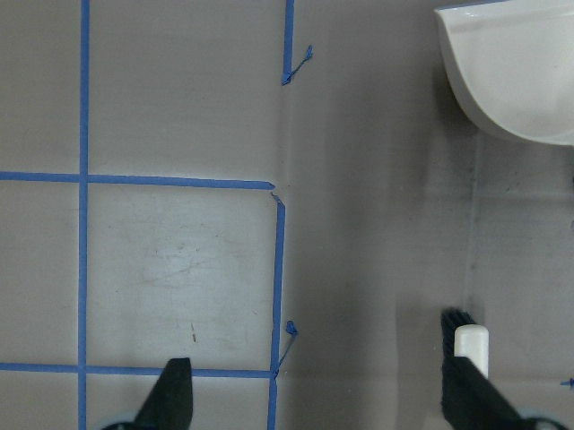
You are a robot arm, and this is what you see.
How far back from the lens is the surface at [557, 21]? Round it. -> About 45 centimetres.
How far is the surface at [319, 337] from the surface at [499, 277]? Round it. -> About 24 centimetres.
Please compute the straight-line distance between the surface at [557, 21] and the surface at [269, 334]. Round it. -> About 48 centimetres.
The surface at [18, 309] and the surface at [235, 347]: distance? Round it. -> About 27 centimetres.
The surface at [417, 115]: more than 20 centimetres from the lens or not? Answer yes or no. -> Yes.
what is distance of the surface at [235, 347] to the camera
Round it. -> About 52 centimetres.
